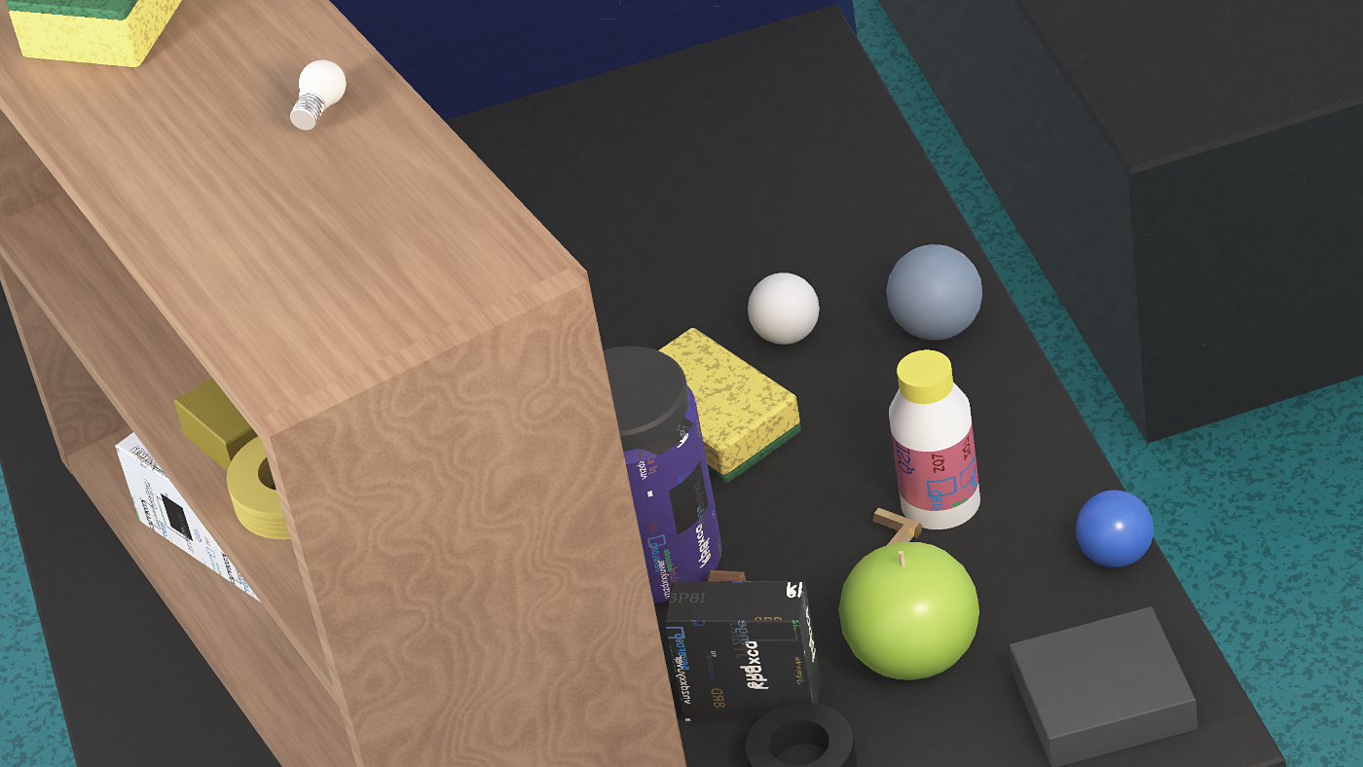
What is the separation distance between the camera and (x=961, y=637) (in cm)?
201.2

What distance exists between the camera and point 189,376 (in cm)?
201.1

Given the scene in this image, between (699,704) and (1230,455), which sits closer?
(699,704)

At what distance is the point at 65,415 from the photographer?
223.3 centimetres

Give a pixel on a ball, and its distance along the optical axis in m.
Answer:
[783, 309], 2.229 m

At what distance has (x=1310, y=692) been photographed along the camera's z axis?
2.963m

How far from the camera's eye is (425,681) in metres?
1.834

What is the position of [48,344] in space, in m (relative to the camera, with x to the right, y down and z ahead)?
(-0.370, -0.023, 2.197)

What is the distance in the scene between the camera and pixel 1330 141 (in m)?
3.030

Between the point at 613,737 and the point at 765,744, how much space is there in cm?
10.7

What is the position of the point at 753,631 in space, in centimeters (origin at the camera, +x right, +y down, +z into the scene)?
(3.8, 13.1, 198.8)

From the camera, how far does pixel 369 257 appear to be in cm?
177.9

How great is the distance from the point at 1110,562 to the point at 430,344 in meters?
0.503

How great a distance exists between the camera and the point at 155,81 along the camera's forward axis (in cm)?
190.4

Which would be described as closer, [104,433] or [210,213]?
[210,213]

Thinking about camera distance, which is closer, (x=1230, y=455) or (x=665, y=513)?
(x=665, y=513)

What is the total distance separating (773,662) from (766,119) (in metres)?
0.525

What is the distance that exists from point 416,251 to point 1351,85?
4.678ft
